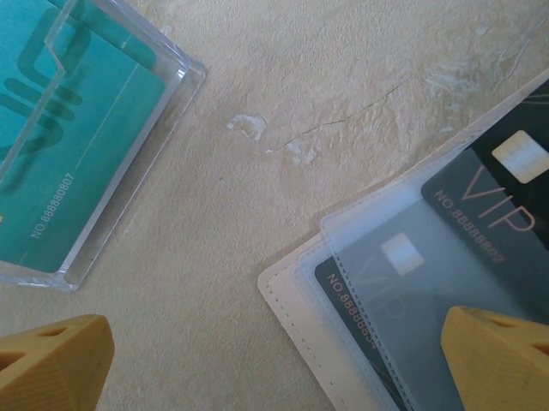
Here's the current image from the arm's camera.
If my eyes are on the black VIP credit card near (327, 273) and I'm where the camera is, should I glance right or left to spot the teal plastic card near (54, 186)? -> left
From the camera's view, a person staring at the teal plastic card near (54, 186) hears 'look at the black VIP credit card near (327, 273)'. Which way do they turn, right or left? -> right
